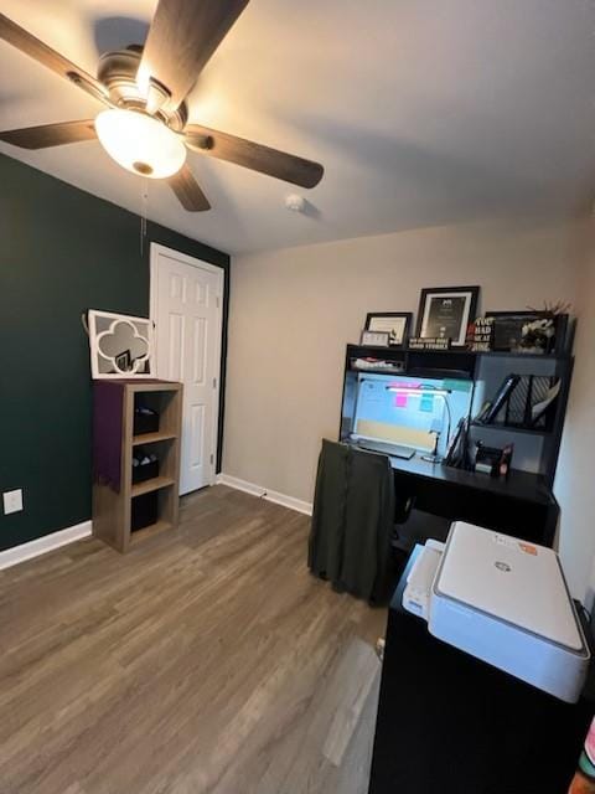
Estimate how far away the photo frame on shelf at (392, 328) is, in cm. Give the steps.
Endpoints: (364, 329), (411, 329)
True size ≈ 34.6 cm
Size in the image = 411 - 364 = 47 px
Focal length ≈ 330 px
Distance from the camera = focal length * true size / size in the image = 330 * 34.6 / 47 = 242.9 cm
